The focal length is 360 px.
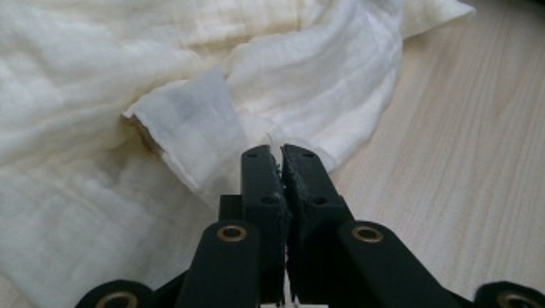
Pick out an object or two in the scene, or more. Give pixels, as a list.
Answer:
- cloth [144,79]

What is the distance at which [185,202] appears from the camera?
11.8 cm

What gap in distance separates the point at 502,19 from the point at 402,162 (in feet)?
0.464

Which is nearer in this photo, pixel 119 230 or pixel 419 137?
pixel 119 230

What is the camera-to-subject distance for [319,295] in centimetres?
7.5

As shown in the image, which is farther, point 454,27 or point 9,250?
point 454,27

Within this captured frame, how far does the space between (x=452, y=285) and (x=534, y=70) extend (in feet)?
0.489

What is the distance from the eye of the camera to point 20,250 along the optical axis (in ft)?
0.307

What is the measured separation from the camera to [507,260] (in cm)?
16.1

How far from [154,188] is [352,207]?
0.082 metres

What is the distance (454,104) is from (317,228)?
0.508ft

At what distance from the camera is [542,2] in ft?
0.846

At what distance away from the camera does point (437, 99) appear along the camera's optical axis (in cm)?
19.5

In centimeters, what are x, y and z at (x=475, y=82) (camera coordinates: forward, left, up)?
(20.7, -11.1, 4.0)

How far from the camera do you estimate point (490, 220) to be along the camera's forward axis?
0.168m

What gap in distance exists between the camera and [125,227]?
0.109m

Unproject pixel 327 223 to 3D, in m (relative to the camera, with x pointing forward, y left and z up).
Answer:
(0.074, -0.011, -0.014)

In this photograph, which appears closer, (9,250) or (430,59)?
(9,250)
